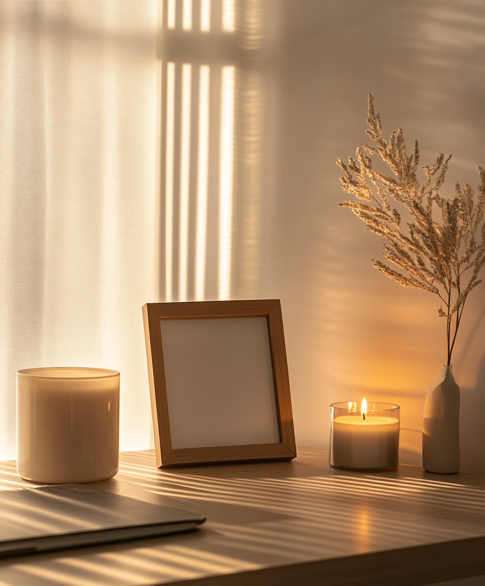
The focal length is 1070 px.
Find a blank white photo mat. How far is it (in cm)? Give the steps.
Location: (219, 381)
Edge pixels: (205, 317), (234, 444)
Size in the image = sqrt((234 - 205)**2 + (444 - 317)**2) = 130 px
Actual size ~ 15.2 cm
Depth = focal length * actual size / size in the image = 1070 * 15.2 / 130 = 125.1 cm
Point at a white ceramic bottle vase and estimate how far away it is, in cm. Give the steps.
Location: (441, 424)
Edge pixels: (440, 473), (444, 366)
Size in the image = sqrt((444 - 440)**2 + (473 - 366)**2) = 107 px
Actual size ~ 11.8 cm
Depth = focal length * actual size / size in the image = 1070 * 11.8 / 107 = 118.0 cm
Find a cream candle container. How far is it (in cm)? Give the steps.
Location: (67, 425)
Edge pixels: (62, 482), (72, 367)
Size in the image = sqrt((72 - 62)**2 + (482 - 367)**2) = 115 px
Actual size ~ 12.1 cm
Depth = focal length * actual size / size in the image = 1070 * 12.1 / 115 = 112.6 cm
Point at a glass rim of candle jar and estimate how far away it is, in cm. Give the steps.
Location: (73, 369)
Edge pixels: (17, 372), (119, 373)
Size in the image = sqrt((119 - 17)**2 + (373 - 372)**2) = 102 px
Actual size ~ 11.5 cm
Depth = focal length * actual size / size in the image = 1070 * 11.5 / 102 = 120.6 cm
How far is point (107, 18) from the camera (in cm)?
130.9
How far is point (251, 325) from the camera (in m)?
1.280
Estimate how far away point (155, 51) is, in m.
1.343
